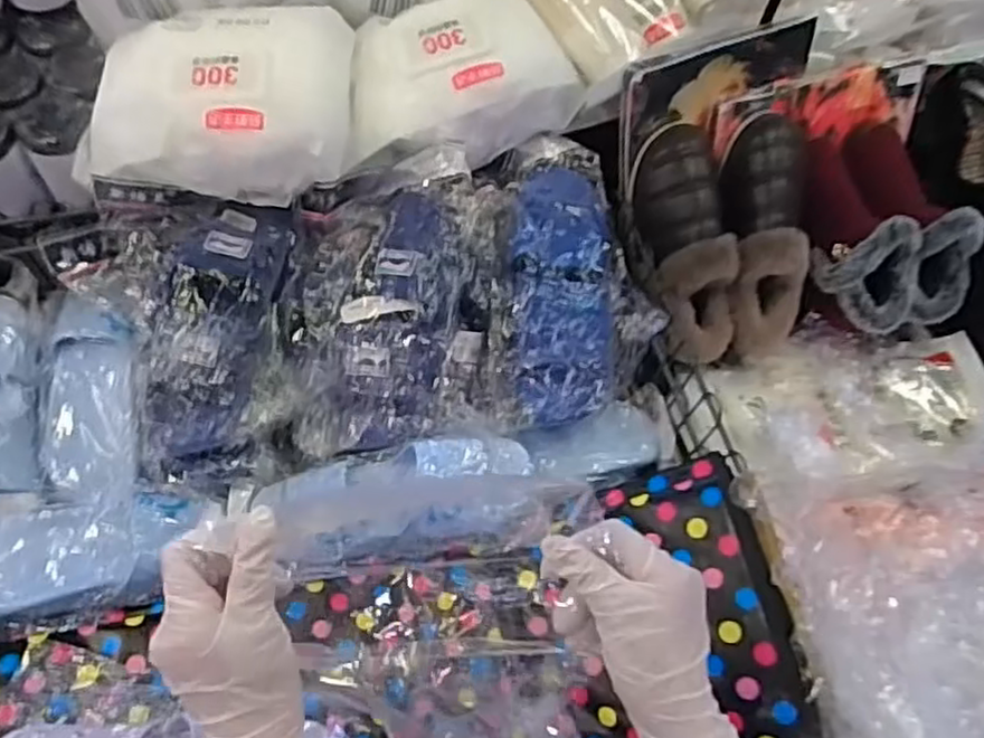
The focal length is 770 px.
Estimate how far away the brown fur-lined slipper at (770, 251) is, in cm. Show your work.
Edges: (762, 114), (766, 354)
Actual size parallel to the image plane ~ 29.2 cm
Apparent size = sqrt((766 - 762)**2 + (354 - 114)**2) = 240 px
Distance from the camera = focal length * actual size / apparent size = 770 * 29.2 / 240 = 93.7 cm
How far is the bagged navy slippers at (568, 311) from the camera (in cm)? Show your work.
Edges: (561, 164), (560, 425)
Actual size parallel to the image plane ~ 29.0 cm
Apparent size = sqrt((561 - 560)**2 + (425 - 164)**2) = 261 px
Distance from the camera = focal length * actual size / apparent size = 770 * 29.0 / 261 = 85.6 cm
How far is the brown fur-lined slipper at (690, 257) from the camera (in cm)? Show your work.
Edges: (657, 130), (716, 362)
Actual size parallel to the image plane ~ 28.7 cm
Apparent size = sqrt((716 - 657)**2 + (362 - 130)**2) = 239 px
Distance from the camera = focal length * actual size / apparent size = 770 * 28.7 / 239 = 92.5 cm
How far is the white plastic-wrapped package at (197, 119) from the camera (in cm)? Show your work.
Edges: (92, 106), (351, 106)
Actual size parallel to the image plane ~ 28.2 cm
Apparent size = 351 - 92 = 259 px
Distance from the camera = focal length * actual size / apparent size = 770 * 28.2 / 259 = 83.8 cm
